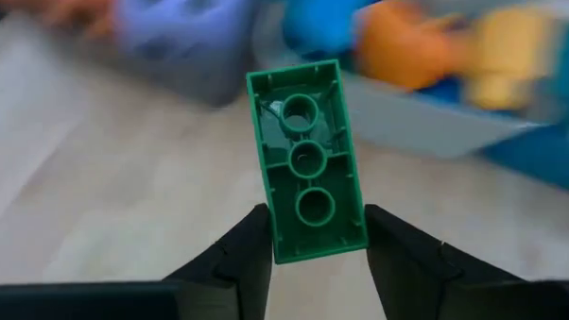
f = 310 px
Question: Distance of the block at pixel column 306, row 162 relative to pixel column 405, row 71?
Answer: about 13.9 cm

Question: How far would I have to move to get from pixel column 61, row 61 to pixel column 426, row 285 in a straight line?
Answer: about 31.1 cm

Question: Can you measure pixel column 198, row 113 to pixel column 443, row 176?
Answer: about 21.2 cm

